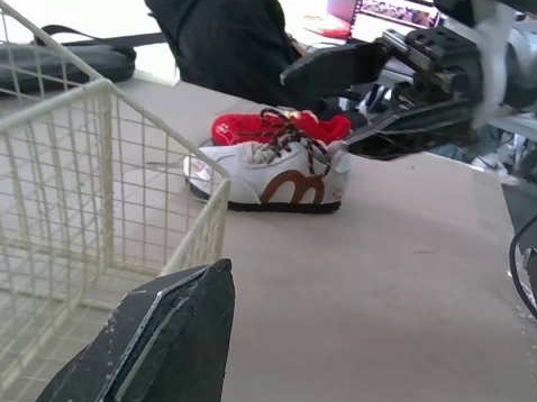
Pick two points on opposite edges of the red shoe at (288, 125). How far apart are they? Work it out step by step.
True size ≈ 14.8 cm
Edge pixels: (212, 127), (349, 125)
Size in pixels = √((349 - 212)² + (127 - 125)²) = 137 px
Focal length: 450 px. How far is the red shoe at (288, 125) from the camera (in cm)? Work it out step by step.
Depth = focal length · true size / size in pixels = 450 · 14.8 / 137 = 48.6 cm
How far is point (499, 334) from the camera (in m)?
0.335
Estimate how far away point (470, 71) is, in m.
0.257
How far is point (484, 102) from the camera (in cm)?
26.8
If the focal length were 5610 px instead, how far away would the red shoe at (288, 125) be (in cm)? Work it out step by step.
Depth = focal length · true size / size in pixels = 5610 · 14.8 / 137 = 606.0 cm
